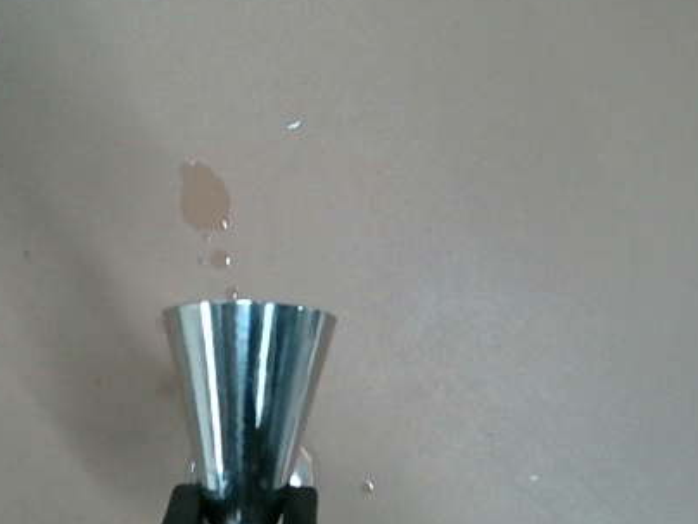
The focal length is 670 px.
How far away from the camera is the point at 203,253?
0.33 metres

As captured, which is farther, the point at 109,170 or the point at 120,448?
the point at 120,448

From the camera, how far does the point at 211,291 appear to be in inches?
13.02

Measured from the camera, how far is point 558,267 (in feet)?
1.17

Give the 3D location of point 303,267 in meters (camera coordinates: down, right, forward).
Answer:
(0.003, -0.023, 0.336)

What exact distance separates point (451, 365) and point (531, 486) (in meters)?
0.09

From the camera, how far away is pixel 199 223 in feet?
1.07

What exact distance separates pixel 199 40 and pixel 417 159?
0.388ft

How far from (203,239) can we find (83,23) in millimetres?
113

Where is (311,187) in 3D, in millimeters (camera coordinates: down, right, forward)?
(-36, -19, 331)

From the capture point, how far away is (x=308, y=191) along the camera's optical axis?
331 mm

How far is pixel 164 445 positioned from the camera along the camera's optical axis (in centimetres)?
33.9

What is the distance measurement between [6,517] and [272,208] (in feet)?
0.71

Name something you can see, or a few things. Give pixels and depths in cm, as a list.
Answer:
- jigger (246, 389): 13.5 cm

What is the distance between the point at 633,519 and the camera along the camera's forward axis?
0.39 meters

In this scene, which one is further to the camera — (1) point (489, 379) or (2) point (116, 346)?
(1) point (489, 379)

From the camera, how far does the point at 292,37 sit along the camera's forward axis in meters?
0.32

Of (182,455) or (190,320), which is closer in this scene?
(190,320)
